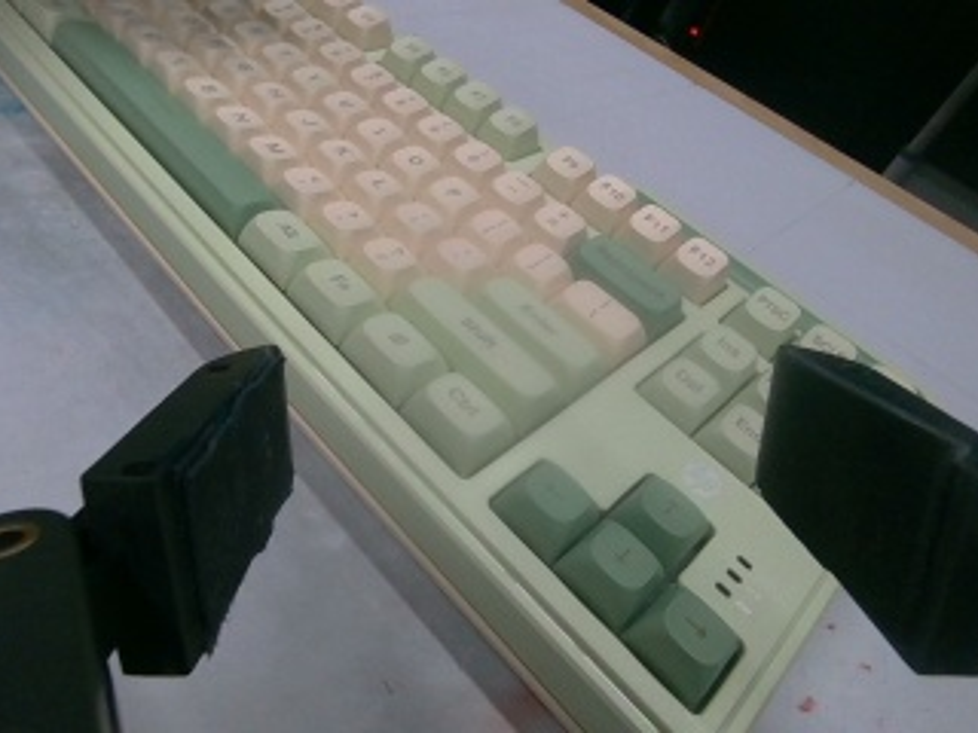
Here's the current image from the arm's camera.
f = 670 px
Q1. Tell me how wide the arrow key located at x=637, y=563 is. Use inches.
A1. 0.7 in.

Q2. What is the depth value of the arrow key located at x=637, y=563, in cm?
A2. 13.6 cm.

